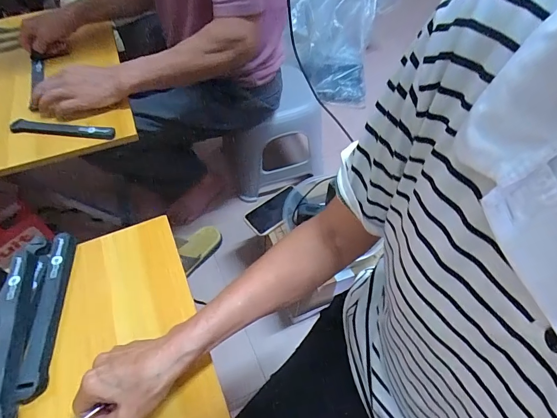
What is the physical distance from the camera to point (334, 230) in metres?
0.375

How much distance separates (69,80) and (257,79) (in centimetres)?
38.0

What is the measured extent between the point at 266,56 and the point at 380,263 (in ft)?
1.762

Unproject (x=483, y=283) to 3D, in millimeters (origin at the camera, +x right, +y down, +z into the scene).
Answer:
(124, 46, 220)

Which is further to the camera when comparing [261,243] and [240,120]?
[261,243]

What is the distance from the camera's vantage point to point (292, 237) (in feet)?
1.244

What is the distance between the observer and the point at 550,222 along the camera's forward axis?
16.9 centimetres

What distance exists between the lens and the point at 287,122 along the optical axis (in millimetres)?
969

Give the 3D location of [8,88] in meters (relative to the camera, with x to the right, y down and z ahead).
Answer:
(-0.603, -0.269, 0.743)

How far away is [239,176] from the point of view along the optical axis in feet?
3.477

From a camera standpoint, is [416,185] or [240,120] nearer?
[416,185]

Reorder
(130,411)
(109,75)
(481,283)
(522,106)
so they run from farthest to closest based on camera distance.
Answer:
(109,75)
(130,411)
(481,283)
(522,106)

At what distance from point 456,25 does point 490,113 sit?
0.064 meters

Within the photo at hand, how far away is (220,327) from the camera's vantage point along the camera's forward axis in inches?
13.09

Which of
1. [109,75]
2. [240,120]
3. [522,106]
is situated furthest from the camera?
[240,120]

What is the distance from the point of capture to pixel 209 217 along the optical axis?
110.8 centimetres

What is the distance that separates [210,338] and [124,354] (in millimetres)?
85

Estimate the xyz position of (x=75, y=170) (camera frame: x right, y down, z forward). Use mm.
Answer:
(-516, -98, 852)

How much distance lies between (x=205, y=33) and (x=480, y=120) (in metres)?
0.524

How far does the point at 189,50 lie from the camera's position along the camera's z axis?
0.593 meters

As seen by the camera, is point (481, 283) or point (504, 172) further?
point (481, 283)

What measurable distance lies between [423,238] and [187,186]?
0.872 metres

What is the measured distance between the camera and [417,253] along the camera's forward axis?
26.2 cm
